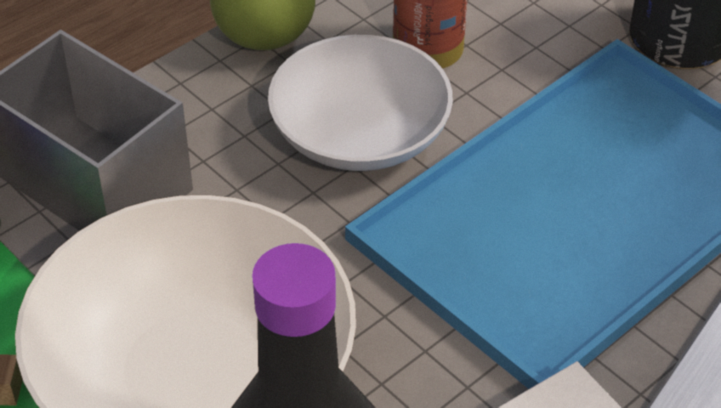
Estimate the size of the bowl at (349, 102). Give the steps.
Real size ~ 12.2 cm
Endpoints: (269, 102), (451, 102)
Size in pixels = 451 - 269 = 182 px
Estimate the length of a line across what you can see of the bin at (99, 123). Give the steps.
Real size ~ 10.6 cm
Endpoints: (48, 210), (131, 72)
Size in pixels = sqrt((131 - 48)**2 + (210 - 72)**2) = 161 px
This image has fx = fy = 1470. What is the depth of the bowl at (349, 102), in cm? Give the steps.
Distance = focal length * real size / size in pixels = 1470 * 12.2 / 182 = 98.5 cm
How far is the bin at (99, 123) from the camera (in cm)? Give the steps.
Distance = focal length * real size / size in pixels = 1470 * 10.6 / 161 = 96.8 cm
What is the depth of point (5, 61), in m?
1.97
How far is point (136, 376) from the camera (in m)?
0.86
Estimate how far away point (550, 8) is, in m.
1.09
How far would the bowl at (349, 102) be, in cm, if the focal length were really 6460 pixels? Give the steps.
Distance = focal length * real size / size in pixels = 6460 * 12.2 / 182 = 433.0 cm
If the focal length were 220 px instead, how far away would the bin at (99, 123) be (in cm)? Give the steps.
Distance = focal length * real size / size in pixels = 220 * 10.6 / 161 = 14.5 cm
